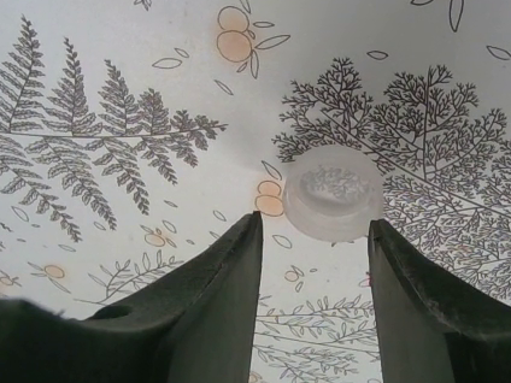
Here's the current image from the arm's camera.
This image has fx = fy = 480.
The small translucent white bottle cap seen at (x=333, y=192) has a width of 0.034 m.
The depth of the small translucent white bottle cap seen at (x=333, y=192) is 0.163 m.
